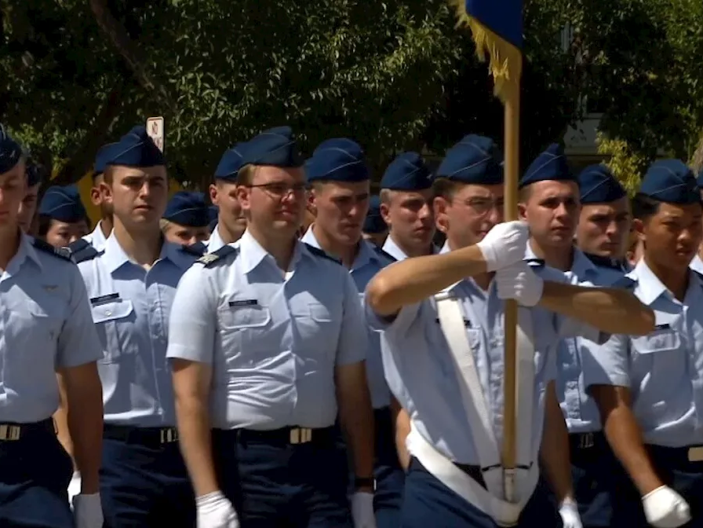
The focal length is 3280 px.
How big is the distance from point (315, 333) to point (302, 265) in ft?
1.25

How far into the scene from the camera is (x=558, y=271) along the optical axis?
1176 cm

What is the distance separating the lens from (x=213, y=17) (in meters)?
28.3

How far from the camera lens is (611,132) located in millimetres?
37664

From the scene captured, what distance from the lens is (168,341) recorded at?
1222 centimetres

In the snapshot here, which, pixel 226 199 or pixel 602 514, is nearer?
pixel 602 514

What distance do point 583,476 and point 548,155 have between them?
1278 millimetres

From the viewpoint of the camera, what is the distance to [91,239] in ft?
48.3

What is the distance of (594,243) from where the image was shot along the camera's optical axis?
1447 cm

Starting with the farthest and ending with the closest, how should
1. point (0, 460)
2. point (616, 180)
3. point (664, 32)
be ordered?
point (664, 32) > point (616, 180) > point (0, 460)

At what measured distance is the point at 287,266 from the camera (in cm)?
1196

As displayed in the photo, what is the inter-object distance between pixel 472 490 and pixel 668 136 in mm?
26928

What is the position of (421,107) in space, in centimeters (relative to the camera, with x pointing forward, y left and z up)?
(2997, -64, 143)

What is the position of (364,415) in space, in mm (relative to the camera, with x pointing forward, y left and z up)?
(11891, -47, -548)

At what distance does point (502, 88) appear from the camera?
9.96 metres

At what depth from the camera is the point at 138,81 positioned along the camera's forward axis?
34731 mm

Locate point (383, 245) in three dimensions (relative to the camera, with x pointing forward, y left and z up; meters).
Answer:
(16.71, -0.16, 0.09)

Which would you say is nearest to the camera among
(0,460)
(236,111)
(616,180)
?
(0,460)

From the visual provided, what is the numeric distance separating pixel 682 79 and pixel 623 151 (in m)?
5.66

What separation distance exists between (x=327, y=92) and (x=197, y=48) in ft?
5.08

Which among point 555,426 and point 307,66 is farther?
point 307,66

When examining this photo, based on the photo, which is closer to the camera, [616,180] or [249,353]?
[249,353]

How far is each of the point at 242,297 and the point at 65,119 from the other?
2730 centimetres
